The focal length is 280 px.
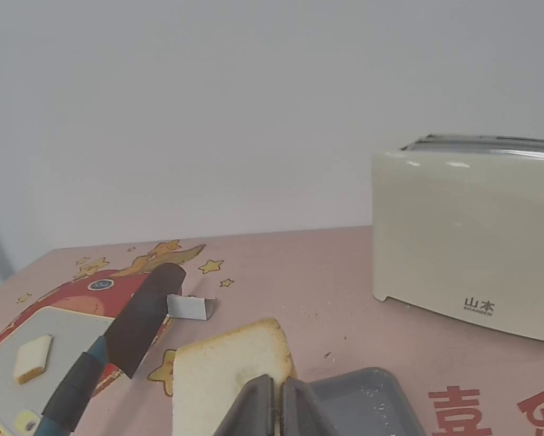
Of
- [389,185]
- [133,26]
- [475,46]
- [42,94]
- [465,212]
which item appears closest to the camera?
[465,212]

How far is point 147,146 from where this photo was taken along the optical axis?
0.501m

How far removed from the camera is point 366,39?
1.105 feet

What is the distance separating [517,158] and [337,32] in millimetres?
305

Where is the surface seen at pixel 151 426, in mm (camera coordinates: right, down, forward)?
(-83, 140, 148)

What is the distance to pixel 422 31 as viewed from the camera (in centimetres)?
31.0

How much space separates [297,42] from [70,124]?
51.0 cm

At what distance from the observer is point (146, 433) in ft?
0.461

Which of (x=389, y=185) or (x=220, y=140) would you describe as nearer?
(x=389, y=185)

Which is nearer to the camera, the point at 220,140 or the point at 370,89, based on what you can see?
the point at 370,89

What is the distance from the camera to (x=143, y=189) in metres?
0.549

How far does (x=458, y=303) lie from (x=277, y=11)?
42.7 centimetres

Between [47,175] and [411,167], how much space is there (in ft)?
2.694

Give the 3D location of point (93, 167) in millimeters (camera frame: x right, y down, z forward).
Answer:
(-403, -120, 558)

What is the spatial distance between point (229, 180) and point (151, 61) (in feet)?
0.827

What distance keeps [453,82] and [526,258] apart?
0.946 ft

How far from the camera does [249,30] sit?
36.9 centimetres

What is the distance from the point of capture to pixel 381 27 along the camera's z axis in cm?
32.4

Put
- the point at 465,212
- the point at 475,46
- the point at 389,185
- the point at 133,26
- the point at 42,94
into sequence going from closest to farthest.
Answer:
1. the point at 465,212
2. the point at 389,185
3. the point at 475,46
4. the point at 133,26
5. the point at 42,94

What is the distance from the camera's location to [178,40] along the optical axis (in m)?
0.398

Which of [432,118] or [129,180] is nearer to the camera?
[432,118]

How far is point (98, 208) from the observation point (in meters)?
0.610

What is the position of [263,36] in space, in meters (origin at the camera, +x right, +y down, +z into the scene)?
(-0.014, -0.268, 0.370)
